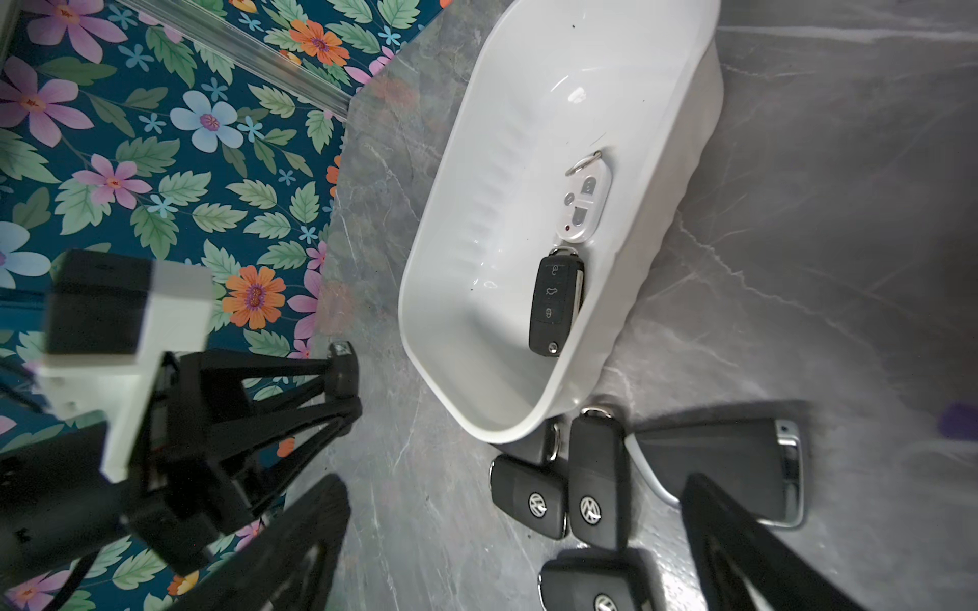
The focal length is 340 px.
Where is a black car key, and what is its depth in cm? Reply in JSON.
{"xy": [527, 491], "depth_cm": 21.5}
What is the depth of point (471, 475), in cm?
27.3
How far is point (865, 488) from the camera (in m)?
0.131
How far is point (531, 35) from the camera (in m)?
0.212
